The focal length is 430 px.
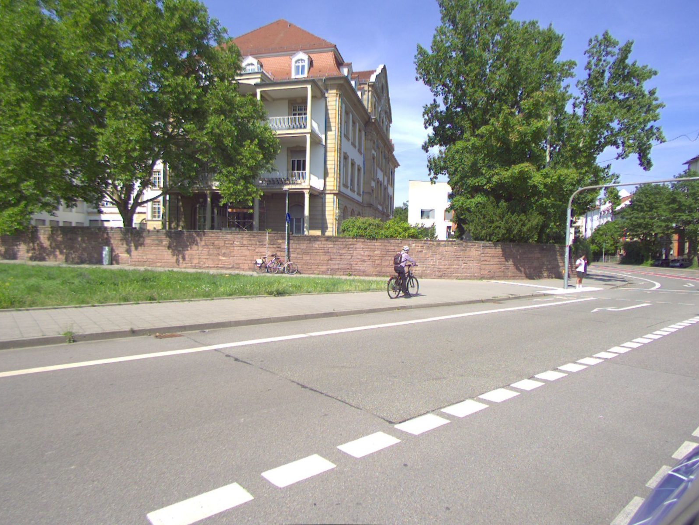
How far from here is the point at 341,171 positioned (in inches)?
1517

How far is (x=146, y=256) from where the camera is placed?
26.4 meters

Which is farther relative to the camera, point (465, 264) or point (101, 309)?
point (465, 264)

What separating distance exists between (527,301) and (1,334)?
15320 millimetres

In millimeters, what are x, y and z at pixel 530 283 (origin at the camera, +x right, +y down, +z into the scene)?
(10140, 1134, 24774)

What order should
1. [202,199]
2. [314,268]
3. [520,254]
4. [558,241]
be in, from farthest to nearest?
[202,199] → [558,241] → [520,254] → [314,268]

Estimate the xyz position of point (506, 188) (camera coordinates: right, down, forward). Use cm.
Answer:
(987, -448, 2764)

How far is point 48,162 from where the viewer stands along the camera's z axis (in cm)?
2745

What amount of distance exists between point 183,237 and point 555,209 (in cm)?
2274

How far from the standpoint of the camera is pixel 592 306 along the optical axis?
580 inches

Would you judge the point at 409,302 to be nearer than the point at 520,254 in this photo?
Yes

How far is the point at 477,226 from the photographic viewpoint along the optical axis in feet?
87.9

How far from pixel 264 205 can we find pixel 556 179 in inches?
883

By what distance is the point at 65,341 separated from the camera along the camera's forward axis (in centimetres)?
715

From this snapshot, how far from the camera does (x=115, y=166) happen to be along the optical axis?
23.8 metres

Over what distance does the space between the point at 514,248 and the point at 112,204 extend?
27.0 m

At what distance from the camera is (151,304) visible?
34.9 ft

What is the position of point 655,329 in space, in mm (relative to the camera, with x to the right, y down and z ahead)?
(6817, 1432, 9961)

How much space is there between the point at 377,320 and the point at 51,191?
27.1m

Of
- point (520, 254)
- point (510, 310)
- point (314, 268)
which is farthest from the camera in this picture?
point (520, 254)

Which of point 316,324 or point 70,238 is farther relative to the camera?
point 70,238

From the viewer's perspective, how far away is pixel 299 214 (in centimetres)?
3807

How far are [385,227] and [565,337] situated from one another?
1758 centimetres
